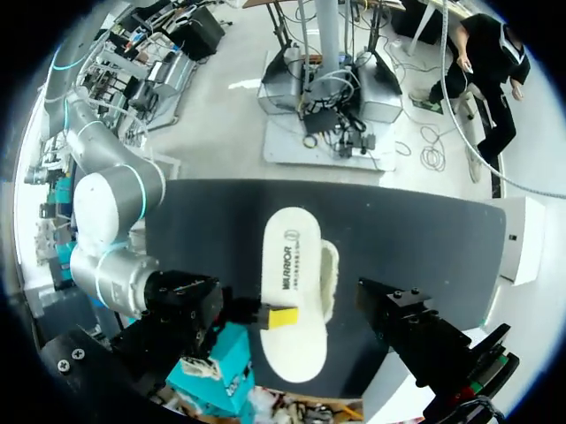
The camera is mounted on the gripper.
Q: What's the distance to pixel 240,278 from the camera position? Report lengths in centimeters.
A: In camera coordinates, pixel 240,278 has a depth of 43.7 centimeters.
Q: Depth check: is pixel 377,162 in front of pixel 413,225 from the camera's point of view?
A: No
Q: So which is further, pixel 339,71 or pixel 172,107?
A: Checking pixel 339,71 against pixel 172,107, the farther from the camera turns out to be pixel 172,107.
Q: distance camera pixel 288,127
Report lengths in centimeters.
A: The estimated depth of pixel 288,127 from the camera is 106.2 centimeters.
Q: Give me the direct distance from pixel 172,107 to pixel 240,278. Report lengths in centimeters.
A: Pixel 172,107 and pixel 240,278 are 177.0 centimeters apart.
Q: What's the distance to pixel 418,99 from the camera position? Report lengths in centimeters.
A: The depth at pixel 418,99 is 92.9 centimeters.
